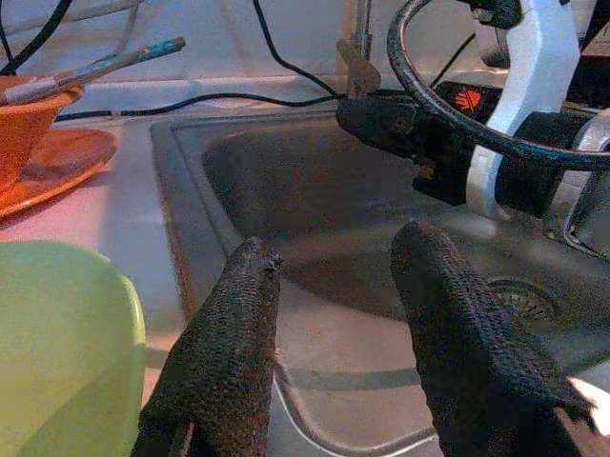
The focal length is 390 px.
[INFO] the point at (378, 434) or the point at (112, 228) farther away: The point at (112, 228).
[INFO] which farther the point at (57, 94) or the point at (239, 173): The point at (239, 173).
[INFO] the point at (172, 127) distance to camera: 39.9 cm.
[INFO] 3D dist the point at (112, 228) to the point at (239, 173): 20.5 cm.
